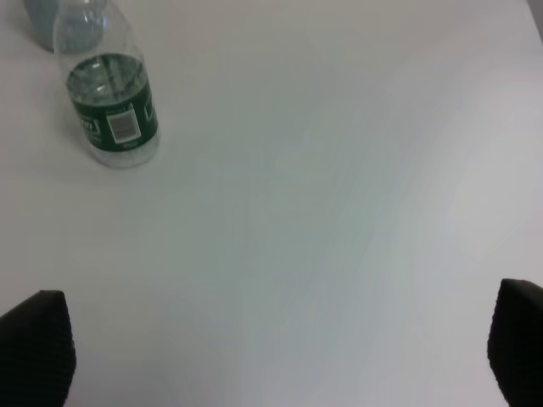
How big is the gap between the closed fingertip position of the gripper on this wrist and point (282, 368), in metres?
0.213

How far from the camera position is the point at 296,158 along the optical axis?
42.4cm

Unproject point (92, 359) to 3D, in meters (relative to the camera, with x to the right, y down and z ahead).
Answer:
(-0.109, 0.095, 0.319)

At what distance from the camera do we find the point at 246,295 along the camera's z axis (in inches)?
13.76

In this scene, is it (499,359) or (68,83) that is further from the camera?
(68,83)

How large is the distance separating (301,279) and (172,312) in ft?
0.298

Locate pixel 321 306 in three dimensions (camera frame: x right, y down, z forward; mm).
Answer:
(36, 68, 347)

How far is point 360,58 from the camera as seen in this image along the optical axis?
0.504 meters

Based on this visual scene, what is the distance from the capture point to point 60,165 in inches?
16.14

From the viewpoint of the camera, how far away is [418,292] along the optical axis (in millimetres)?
357

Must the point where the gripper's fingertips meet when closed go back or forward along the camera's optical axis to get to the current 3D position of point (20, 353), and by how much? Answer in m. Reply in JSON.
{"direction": "back", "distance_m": 0.024}

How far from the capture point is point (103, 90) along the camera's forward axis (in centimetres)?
34.1

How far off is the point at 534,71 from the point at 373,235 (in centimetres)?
26.6

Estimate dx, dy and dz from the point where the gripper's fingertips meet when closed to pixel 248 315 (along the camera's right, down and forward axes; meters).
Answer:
(-0.019, 0.042, 0.221)

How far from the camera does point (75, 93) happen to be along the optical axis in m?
0.344

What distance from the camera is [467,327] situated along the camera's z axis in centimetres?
34.2

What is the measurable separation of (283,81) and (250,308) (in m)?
0.231

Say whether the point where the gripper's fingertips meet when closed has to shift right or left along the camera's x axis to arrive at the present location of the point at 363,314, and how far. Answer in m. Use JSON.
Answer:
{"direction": "right", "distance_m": 0.059}

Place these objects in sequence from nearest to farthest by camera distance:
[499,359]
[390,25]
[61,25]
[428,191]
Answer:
1. [499,359]
2. [61,25]
3. [428,191]
4. [390,25]

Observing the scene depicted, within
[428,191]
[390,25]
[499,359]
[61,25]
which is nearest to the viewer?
[499,359]

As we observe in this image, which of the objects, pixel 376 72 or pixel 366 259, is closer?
pixel 366 259

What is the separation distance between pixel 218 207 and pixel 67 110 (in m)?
0.168

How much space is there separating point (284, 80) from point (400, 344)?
26.4 centimetres

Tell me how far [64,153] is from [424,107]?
0.315m

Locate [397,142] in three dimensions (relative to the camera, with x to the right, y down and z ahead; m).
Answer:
(0.110, -0.055, 0.440)

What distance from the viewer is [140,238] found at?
1.225ft

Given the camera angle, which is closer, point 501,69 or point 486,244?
point 486,244
